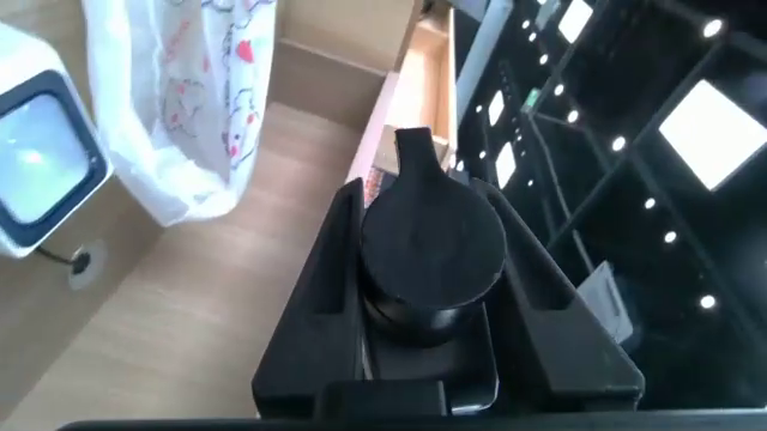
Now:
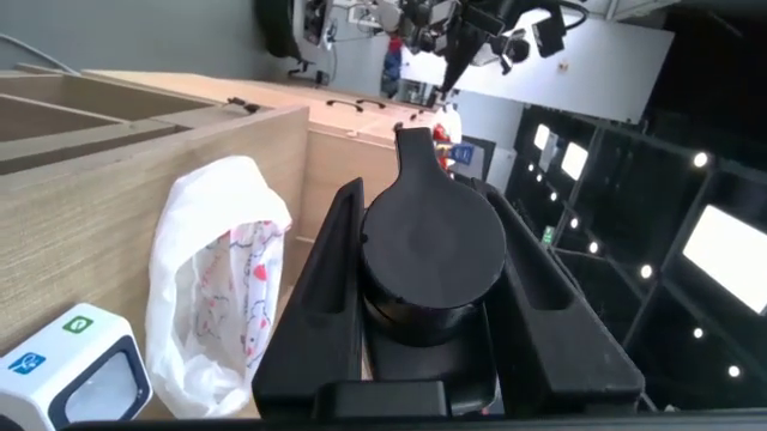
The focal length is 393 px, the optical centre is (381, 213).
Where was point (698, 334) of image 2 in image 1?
[649, 205]
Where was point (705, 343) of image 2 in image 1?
[653, 214]
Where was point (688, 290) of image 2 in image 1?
[653, 164]
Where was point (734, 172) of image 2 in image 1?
[742, 47]
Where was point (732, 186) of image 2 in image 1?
[733, 61]
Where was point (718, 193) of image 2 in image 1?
[718, 66]
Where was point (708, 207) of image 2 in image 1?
[702, 82]
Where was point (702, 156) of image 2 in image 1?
[715, 24]
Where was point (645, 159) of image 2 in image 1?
[651, 24]
